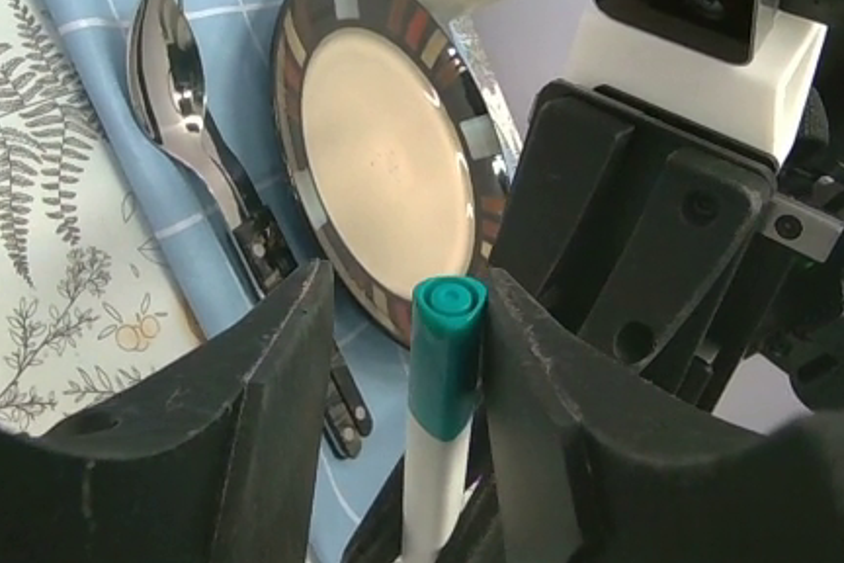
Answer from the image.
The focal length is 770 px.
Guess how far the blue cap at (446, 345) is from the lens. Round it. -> 13 cm.
